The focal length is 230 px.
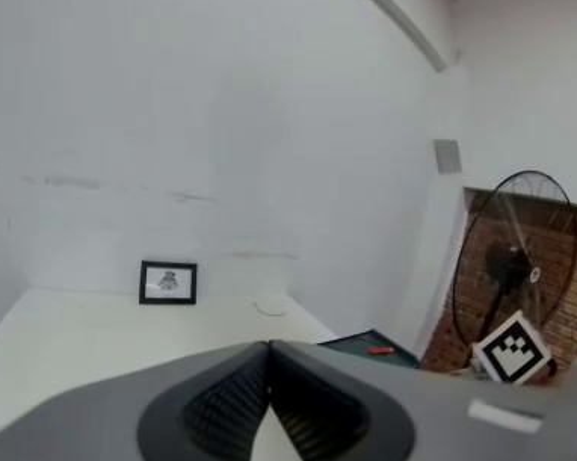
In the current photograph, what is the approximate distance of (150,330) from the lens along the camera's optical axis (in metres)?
0.417

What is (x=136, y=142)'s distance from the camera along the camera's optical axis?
46.1cm

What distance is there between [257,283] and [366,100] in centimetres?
82.4

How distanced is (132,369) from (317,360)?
15.75 inches

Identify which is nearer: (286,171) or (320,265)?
(286,171)

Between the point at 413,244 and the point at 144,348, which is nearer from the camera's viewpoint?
the point at 144,348

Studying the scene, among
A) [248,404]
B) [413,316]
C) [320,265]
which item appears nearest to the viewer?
[248,404]

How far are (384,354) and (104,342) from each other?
564 mm

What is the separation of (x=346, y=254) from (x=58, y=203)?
980mm

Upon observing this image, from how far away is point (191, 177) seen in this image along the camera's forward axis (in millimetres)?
553

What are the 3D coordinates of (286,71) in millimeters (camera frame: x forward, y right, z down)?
(634, 4, -497)

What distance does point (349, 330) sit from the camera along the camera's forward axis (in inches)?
42.74

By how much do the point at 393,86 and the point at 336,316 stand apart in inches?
42.83

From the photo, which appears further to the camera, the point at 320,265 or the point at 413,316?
the point at 413,316

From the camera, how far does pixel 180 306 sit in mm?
545

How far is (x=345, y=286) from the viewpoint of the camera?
98.6cm

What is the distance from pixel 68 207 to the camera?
0.397m

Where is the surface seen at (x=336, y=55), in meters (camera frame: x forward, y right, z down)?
(0.723, 0.190, -0.644)

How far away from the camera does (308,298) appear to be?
87.8 centimetres

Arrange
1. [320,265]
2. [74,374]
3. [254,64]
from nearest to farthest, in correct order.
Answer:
[74,374] → [254,64] → [320,265]

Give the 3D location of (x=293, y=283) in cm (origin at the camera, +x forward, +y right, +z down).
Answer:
(81.7, 2.1, 19.2)

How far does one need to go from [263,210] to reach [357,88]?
61.9 cm

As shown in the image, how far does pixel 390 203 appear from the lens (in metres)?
1.048
